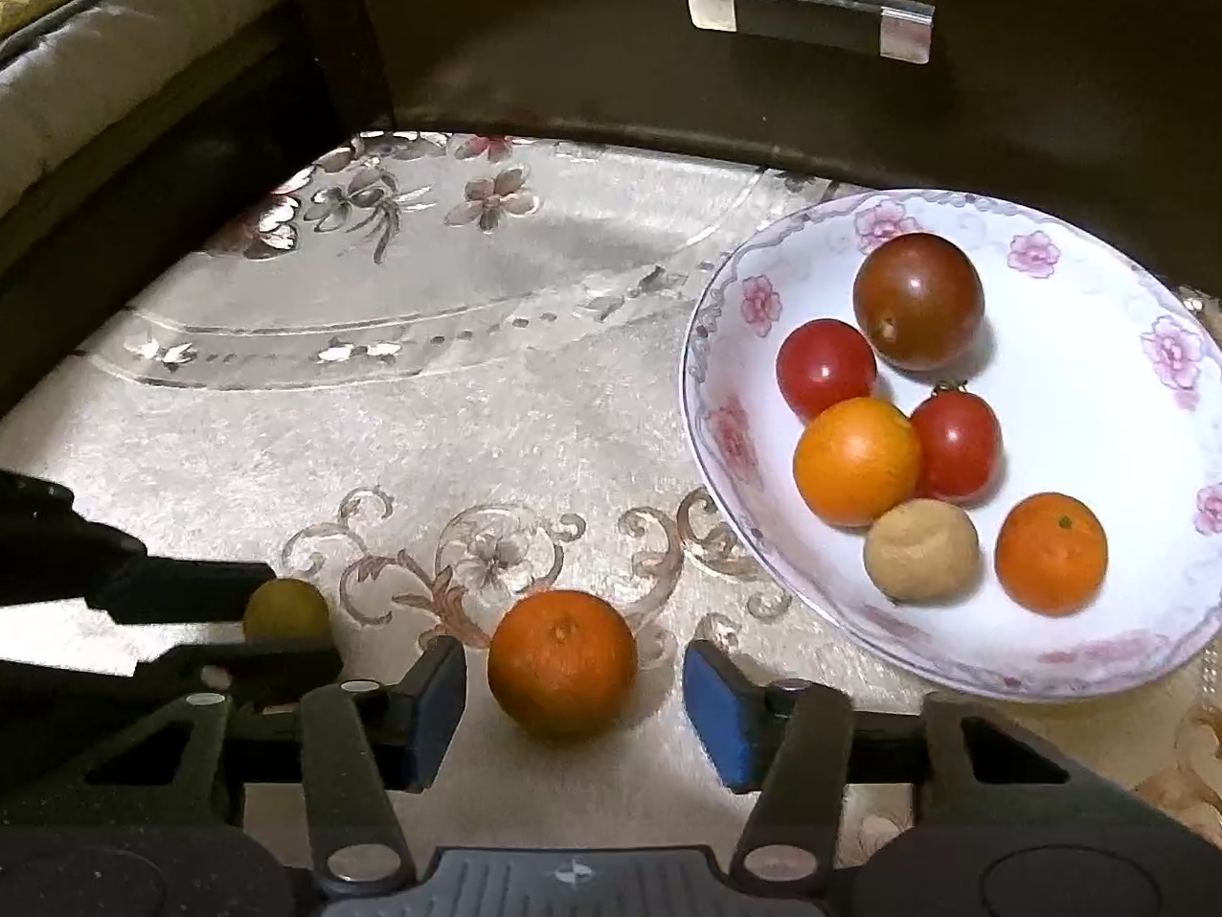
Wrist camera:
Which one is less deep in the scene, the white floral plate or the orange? That would be the orange.
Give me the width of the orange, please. It's about 30mm across.
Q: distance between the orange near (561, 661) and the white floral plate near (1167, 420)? I get 201mm.
